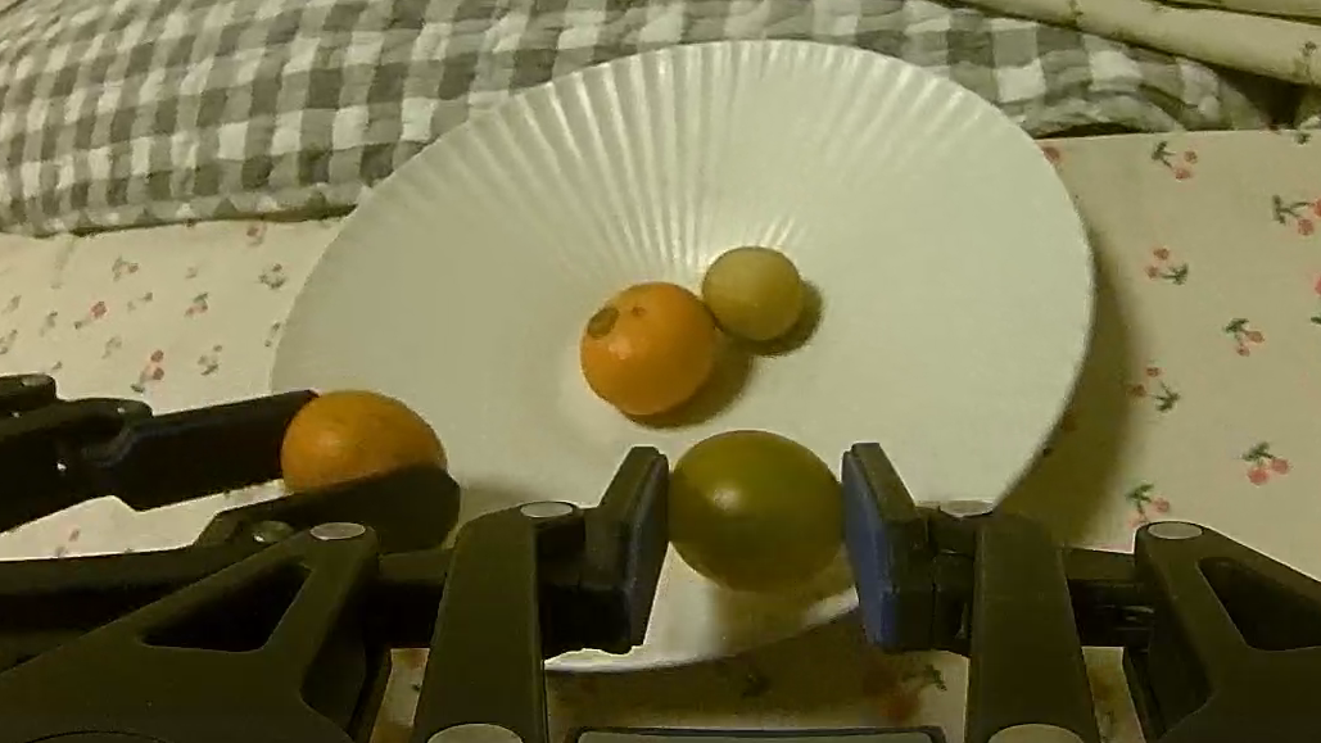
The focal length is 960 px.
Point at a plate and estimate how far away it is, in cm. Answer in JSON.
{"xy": [931, 227], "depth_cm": 25.4}
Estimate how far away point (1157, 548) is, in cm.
8.5
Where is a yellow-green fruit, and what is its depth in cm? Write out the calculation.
Position in the image: (752, 291)
Edges: (728, 252), (783, 334)
Apparent size = √((783 − 728)² + (334 − 252)²) = 99 px
True size ≈ 2.6 cm
Depth = focal length × true size / apparent size = 960 × 2.6 / 99 = 25.2 cm
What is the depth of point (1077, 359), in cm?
19.2
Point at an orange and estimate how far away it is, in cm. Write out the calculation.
Position in the image: (645, 349)
Edges: (594, 393), (703, 305)
Apparent size = √((703 − 594)² + (393 − 305)²) = 140 px
True size ≈ 3.6 cm
Depth = focal length × true size / apparent size = 960 × 3.6 / 140 = 24.7 cm
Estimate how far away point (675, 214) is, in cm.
29.3
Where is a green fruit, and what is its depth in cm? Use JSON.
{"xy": [752, 501], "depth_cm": 13.1}
